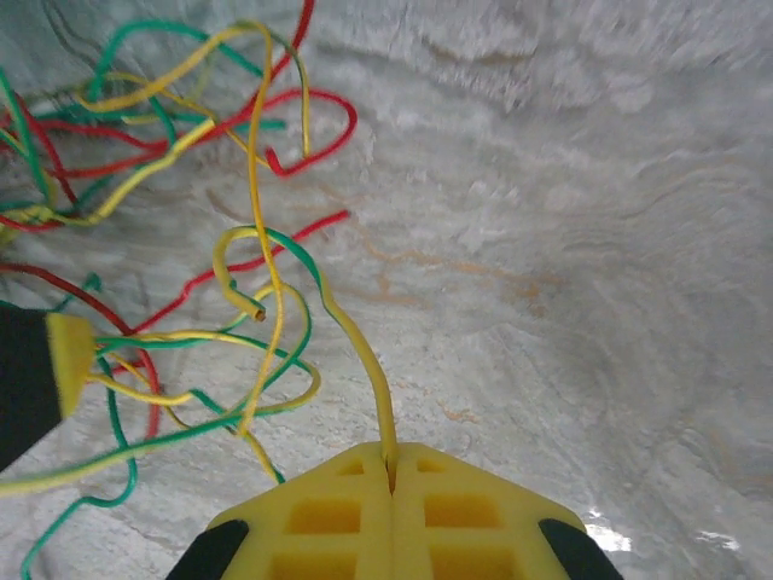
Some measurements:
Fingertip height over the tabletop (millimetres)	74
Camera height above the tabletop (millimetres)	164
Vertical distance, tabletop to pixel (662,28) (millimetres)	0
